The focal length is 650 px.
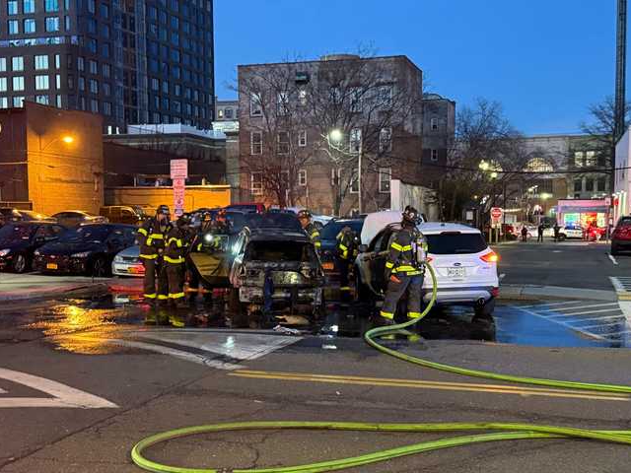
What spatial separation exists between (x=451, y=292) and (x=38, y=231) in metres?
13.8

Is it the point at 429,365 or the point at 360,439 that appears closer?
the point at 360,439

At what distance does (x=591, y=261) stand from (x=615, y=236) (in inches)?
169

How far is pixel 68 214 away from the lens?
37.4 meters

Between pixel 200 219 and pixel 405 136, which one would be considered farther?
pixel 405 136

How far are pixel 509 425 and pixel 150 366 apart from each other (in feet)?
13.3

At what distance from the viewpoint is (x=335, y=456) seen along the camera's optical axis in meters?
4.61

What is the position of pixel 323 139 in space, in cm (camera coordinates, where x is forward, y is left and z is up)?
(5014, -64, 745)

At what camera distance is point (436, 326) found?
10800mm

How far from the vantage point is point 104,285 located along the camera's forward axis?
51.2ft

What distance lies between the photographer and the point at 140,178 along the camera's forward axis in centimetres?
5738

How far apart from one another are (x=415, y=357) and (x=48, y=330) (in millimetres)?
5674

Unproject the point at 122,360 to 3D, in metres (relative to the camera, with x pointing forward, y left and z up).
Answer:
(7.66, 2.27, -1.46)

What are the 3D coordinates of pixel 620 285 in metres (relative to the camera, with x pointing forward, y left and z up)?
(16.17, -7.50, -1.20)

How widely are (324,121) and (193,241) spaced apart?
111 ft

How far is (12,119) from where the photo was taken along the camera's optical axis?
134ft

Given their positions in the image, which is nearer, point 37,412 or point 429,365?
point 37,412

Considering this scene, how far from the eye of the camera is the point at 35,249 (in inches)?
754

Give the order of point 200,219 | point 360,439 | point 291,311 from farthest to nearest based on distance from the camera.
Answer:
1. point 200,219
2. point 291,311
3. point 360,439

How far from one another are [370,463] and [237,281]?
746 centimetres

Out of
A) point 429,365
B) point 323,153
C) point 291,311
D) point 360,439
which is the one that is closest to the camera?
point 360,439

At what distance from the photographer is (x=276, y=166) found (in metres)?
49.3

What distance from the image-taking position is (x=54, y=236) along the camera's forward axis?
1985 centimetres
